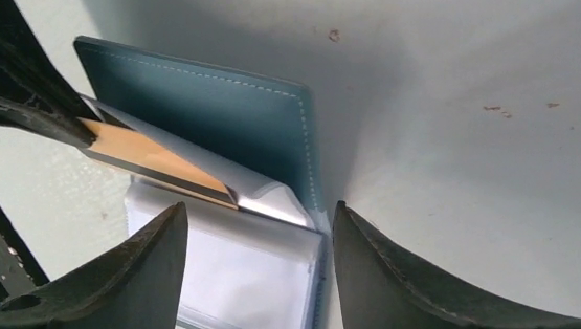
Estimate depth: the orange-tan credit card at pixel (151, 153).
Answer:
Roughly 18.1 cm from the viewpoint.
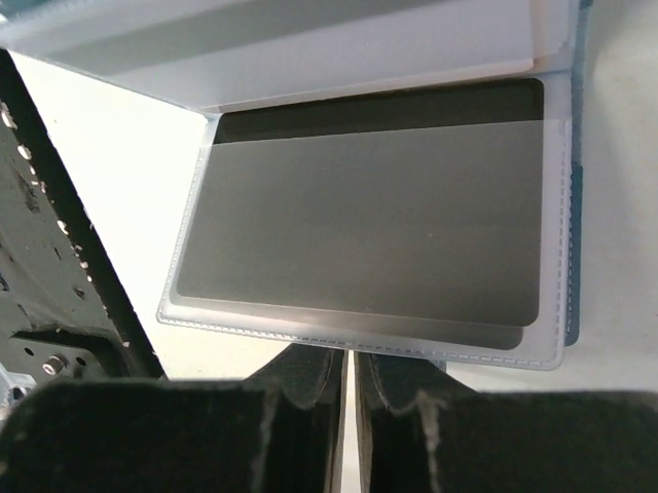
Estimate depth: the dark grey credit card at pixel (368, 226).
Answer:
Roughly 9.5 cm from the viewpoint.
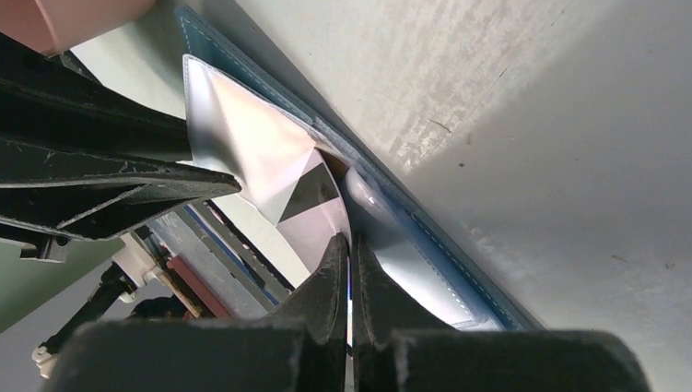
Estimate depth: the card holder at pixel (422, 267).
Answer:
Roughly 13.7 cm from the viewpoint.
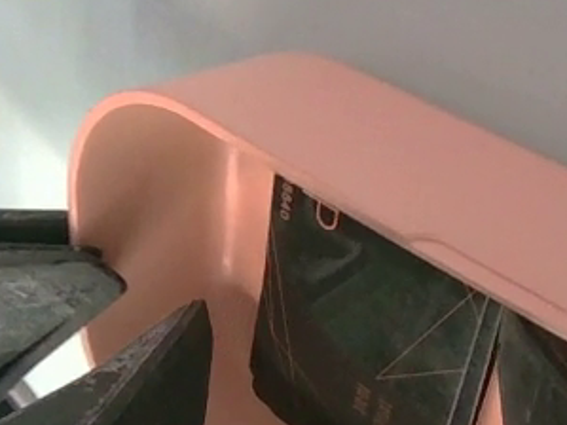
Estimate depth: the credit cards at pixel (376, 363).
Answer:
Roughly 17.0 cm from the viewpoint.
